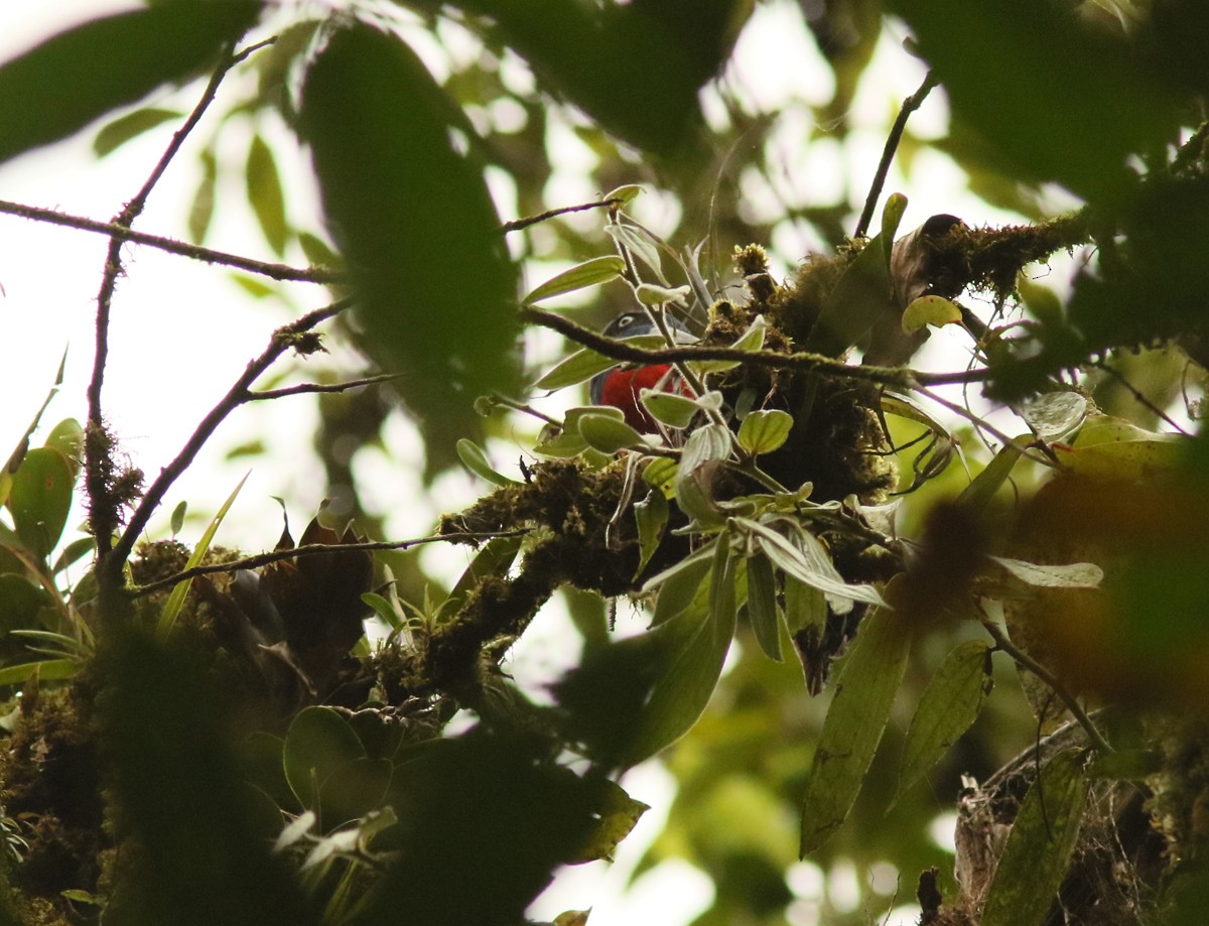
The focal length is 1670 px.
Prompt: how long is the thing, the yellowing leaf at column 578, row 278
A. 8.0 cm
B. 17.3 cm
Response: A

Prompt: Give me a length estimate for the green leaf at column 413, row 229.
A. 15.3 cm
B. 32.3 cm
C. 3.5 cm
D. 7.3 cm
Response: A

Prompt: Out of the green leaf at column 413, row 229 and the thin twig at column 103, row 310, which one is the farther away?
A. the green leaf
B. the thin twig
Response: B

Prompt: Please report the distance between the lens and the yellowing leaf at column 578, row 278.
A. 81.3 cm
B. 121.2 cm
Response: B

